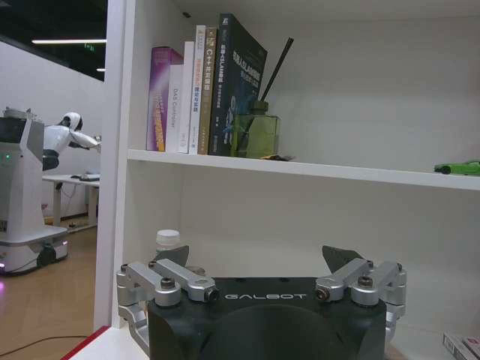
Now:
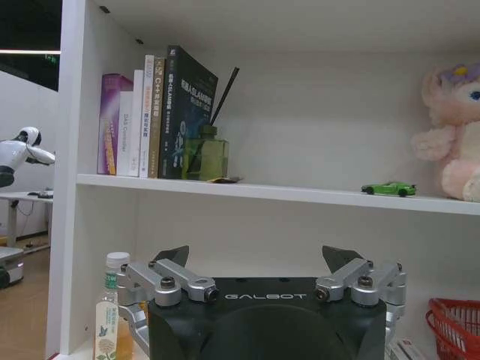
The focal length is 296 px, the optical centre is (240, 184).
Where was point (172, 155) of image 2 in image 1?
[222, 131]
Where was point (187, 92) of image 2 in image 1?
[238, 65]
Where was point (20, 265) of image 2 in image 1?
[65, 243]
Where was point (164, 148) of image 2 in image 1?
[215, 124]
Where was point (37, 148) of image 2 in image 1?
[79, 132]
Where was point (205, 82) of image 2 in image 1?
[255, 56]
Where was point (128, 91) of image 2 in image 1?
[178, 64]
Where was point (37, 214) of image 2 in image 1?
[79, 197]
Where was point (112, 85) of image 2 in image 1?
[162, 59]
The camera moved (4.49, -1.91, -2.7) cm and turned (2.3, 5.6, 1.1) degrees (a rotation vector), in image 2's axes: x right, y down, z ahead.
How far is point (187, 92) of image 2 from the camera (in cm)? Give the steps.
Match in image 1: (238, 65)
Lens distortion: small
Corrected for the turn = (238, 65) rotated by (-2.3, -5.6, -1.1) degrees = (207, 78)
Parallax in x = 207 - 187 = 20 px
Pixels from centre = 207 - 240 = -33 px
Depth = (focal length * move right - pixels from centre * move ahead) / parallax = (296 * 4.49 - (-33) * (-2.7)) / 20 = (1329.04 - 89.1) / 20 = 1239.94 / 20 = 62.0 cm
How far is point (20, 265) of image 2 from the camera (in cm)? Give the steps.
Match in image 1: (65, 243)
Lens distortion: small
Corrected for the turn = (65, 243) rotated by (-2.3, -5.6, -1.1) degrees = (23, 264)
Parallax in x = 23 - 20 = 3 px, too small to triangulate
Depth by eye ~ 257.2 cm
